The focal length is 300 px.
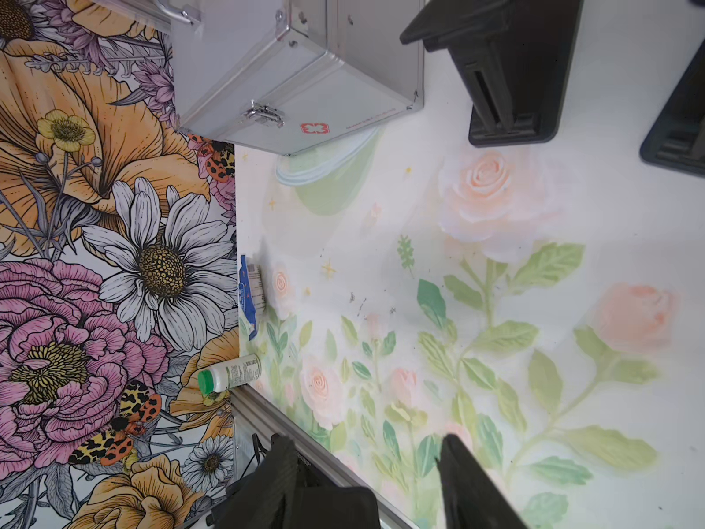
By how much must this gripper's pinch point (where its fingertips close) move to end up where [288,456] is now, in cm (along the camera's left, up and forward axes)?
(2.3, 0.6, -1.3)

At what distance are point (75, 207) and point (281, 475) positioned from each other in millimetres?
653

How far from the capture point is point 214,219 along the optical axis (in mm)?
682

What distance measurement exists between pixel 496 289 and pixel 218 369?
0.511 meters

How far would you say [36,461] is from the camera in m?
0.515

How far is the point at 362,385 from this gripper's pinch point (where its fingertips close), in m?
0.325

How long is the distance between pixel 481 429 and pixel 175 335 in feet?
2.035

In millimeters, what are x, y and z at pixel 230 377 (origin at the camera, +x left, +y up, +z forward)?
(229, -200, 566)

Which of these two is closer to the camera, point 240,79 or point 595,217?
point 595,217

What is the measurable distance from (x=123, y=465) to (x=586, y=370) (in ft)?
2.609

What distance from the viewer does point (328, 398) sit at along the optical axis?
457 mm

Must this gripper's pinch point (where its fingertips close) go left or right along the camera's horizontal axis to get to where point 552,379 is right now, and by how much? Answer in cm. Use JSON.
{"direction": "right", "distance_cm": 16.3}

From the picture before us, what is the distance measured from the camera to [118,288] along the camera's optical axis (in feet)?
1.886

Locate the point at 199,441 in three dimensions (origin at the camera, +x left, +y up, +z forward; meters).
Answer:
(0.353, -0.384, 0.691)

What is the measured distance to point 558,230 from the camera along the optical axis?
9.05 inches

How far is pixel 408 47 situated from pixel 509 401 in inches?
12.84

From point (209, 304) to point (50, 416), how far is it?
0.298 m

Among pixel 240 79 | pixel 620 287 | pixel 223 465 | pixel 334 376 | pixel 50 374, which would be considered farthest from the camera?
pixel 223 465

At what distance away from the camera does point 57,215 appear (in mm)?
514

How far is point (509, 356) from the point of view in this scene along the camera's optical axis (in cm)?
26.2

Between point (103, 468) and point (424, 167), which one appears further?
point (103, 468)

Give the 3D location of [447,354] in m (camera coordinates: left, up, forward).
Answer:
(-0.101, -0.090, 0.306)

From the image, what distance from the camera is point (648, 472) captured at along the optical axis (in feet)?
0.642

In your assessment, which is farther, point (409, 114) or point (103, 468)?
point (103, 468)

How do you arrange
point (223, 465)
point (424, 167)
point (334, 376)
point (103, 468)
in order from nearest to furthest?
point (424, 167)
point (334, 376)
point (103, 468)
point (223, 465)

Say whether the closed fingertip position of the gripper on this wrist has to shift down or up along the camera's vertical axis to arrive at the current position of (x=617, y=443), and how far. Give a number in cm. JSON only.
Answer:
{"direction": "down", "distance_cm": 7.1}

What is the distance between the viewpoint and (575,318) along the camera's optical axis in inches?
8.82
